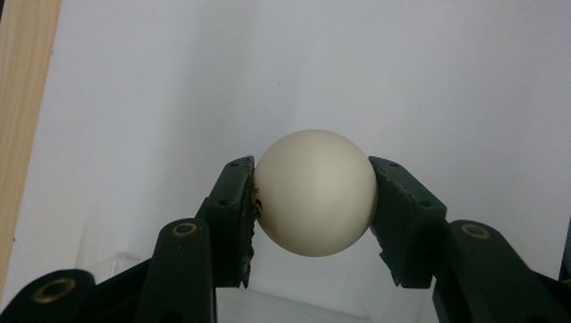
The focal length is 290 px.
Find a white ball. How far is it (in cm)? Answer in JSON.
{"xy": [314, 197], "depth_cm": 7.2}
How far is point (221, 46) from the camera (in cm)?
28.1
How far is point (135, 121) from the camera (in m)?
0.292
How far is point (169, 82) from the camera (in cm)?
28.8
